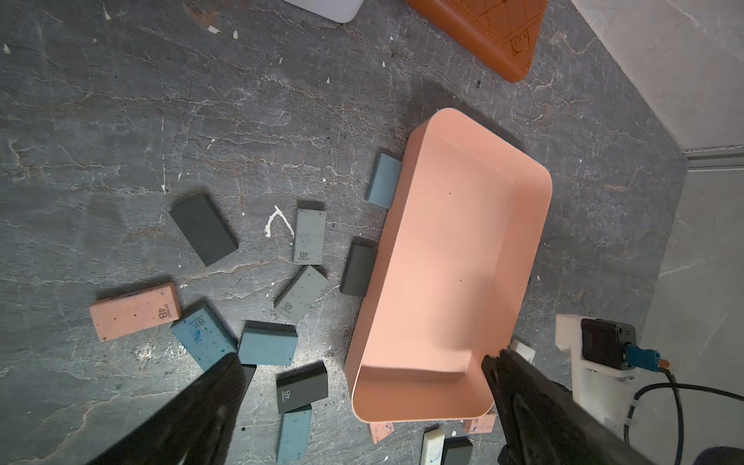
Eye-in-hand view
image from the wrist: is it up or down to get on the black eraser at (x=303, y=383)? Down
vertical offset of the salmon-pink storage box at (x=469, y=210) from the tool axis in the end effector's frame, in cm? 3.4 centimeters down
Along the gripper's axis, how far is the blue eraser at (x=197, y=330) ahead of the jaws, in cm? 7.5 centimeters
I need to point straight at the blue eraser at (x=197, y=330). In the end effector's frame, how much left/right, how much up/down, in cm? 12.7 centimeters left / 6.4 centimeters down
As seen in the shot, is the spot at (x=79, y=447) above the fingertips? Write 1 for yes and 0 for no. 0
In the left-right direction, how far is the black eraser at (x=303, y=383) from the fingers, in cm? 5.9 centimeters left
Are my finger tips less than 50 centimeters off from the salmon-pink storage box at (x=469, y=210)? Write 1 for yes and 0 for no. 1
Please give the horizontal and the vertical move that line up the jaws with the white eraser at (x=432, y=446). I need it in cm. 7.1 centimeters right / 26.3 centimeters down
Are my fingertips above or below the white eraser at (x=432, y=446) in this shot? Above
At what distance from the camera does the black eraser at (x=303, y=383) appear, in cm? 22.8 centimeters
